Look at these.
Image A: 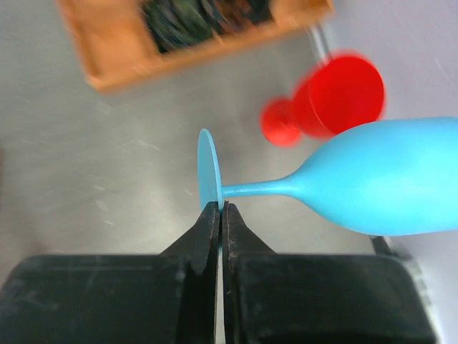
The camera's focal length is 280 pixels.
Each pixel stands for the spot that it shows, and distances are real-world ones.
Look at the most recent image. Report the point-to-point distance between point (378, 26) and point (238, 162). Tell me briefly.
Straight-line distance, point (378, 26) to point (238, 162): 26.8 cm.
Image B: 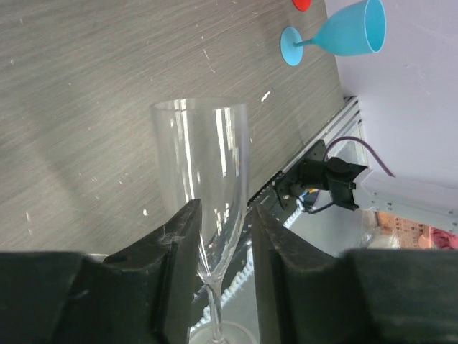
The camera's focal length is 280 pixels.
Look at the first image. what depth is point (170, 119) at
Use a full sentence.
Seen from the camera, point (170, 119) lies at a depth of 40.6 cm.
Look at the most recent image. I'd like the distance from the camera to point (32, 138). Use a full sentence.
From where the picture was taken, point (32, 138) is about 30.3 cm away.
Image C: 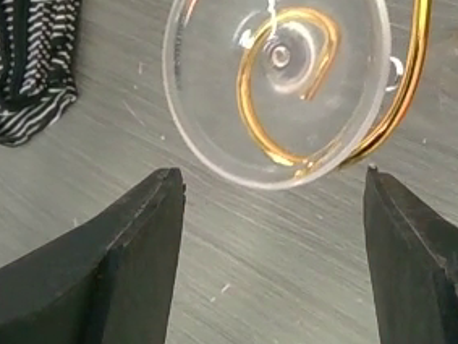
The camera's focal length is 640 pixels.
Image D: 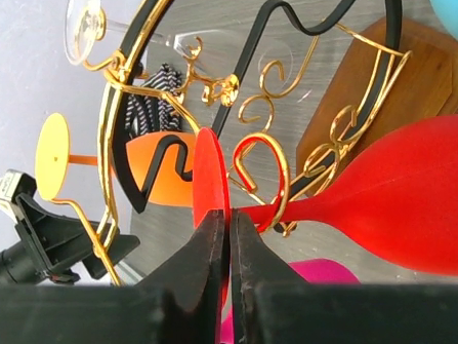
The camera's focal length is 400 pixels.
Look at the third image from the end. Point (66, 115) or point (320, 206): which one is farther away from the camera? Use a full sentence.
Of the two, point (66, 115) and point (320, 206), the farther is point (320, 206).
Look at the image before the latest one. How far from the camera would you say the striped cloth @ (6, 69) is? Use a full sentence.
In camera coordinates, the striped cloth @ (6, 69) has a depth of 65.8 cm.
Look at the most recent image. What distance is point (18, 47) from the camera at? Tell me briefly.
In camera coordinates, point (18, 47) has a depth of 72.0 cm.
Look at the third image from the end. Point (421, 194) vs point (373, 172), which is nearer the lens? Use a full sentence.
Point (421, 194) and point (373, 172) differ in depth, and the closer of them is point (421, 194).
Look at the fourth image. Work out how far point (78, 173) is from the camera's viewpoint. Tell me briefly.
The camera's distance to point (78, 173) comes out to 83.3 cm.
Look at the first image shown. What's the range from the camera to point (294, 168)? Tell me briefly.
The photo places point (294, 168) at a depth of 44.1 cm.
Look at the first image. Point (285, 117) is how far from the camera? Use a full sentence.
Relative to the camera, point (285, 117) sits at a depth of 43.2 cm.
